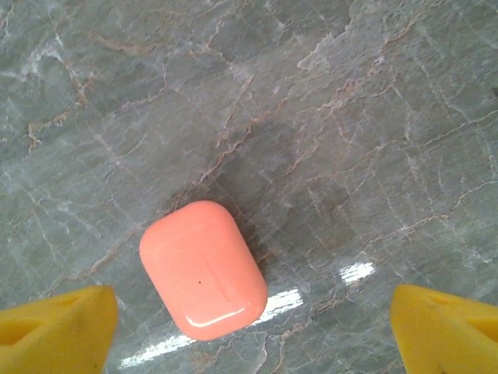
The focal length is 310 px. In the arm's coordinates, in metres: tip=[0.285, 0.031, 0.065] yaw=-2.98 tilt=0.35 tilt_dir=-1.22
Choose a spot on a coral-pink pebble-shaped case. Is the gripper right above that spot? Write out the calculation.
Coral-pink pebble-shaped case: pixel (204, 269)
Going straight down, the gripper lands at: (260, 245)
Error right in the picture ≈ -0.023 m
Error up in the picture ≈ -0.004 m
Picture right, in the arm's axes = (cos(yaw), sin(yaw)) = (cos(-2.98), sin(-2.98)) = (-0.987, -0.161)
Picture up, in the arm's axes = (-sin(yaw), cos(yaw)) = (0.161, -0.987)
Move = error right × picture right + error up × picture up = -0.023 × (-0.987, -0.161) + (-0.004) × (0.161, -0.987) = (0.022, 0.008) m
Target = tip + move = (0.285, 0.031) + (0.022, 0.008) = (0.307, 0.039) m
Length of the move = √(0.022² + 0.008²) = 0.023 m
Lined up (within 0.02 m)? 0.023 ≥ 0.02, so no
